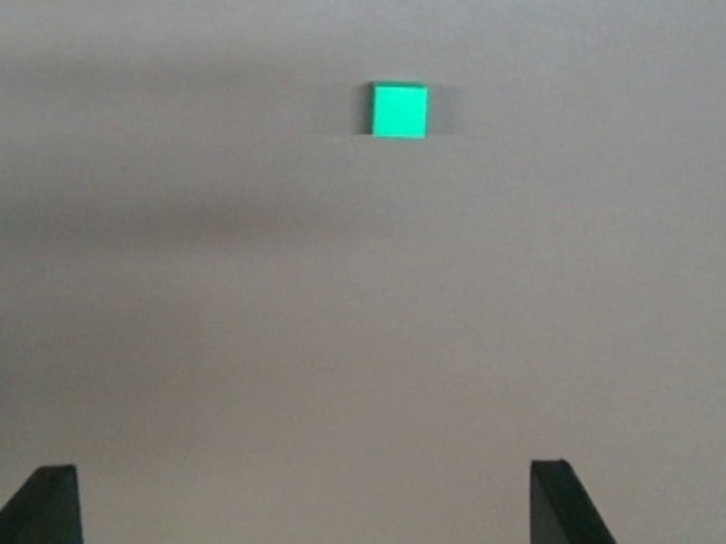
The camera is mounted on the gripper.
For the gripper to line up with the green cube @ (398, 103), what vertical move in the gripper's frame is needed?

Seen from the wrist camera, the green cube @ (398, 103) sits off the gripper axis vertically, at 8.0 cm up.

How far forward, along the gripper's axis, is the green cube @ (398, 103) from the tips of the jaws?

The fingertips would draw level with the green cube @ (398, 103) after a forward move of 37.7 cm.

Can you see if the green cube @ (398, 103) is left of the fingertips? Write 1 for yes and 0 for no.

0

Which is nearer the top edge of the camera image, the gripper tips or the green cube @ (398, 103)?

The green cube @ (398, 103) is closer to the top edge than the gripper tips.

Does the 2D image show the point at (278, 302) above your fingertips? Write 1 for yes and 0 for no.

1.

